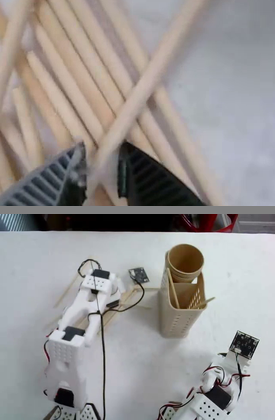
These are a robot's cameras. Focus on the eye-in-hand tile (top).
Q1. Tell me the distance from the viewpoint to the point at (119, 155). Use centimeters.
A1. About 12.7 cm.

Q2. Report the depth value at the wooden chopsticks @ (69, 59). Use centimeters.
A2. About 12.2 cm.

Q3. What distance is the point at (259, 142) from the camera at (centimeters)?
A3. About 12.9 cm.

